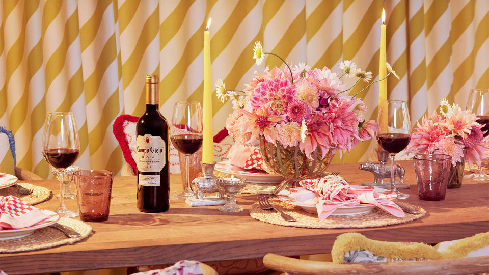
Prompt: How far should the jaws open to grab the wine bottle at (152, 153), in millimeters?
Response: Best guess: 70 mm.

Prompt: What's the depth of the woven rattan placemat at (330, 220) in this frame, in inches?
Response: It's roughly 68.2 in from the lens.

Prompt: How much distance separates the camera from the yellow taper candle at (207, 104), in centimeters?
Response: Estimated at 183.7 cm.

